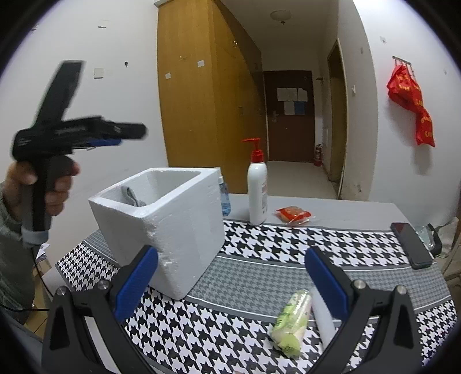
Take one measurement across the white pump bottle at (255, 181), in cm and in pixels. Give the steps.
Physical size ≈ 4.6 cm
Opposite edges: (247, 182), (267, 180)
Size in pixels = √((267 - 247)² + (182 - 180)²) = 20 px
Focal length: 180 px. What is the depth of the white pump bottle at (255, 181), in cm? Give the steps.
Depth = focal length × physical size / size in pixels = 180 × 4.6 / 20 = 41.4 cm
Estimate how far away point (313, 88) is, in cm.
287.0
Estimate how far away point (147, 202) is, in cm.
35.5
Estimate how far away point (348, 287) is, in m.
0.06
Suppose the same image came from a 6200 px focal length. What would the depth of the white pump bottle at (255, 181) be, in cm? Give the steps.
Depth = focal length × physical size / size in pixels = 6200 × 4.6 / 20 = 1426.0 cm
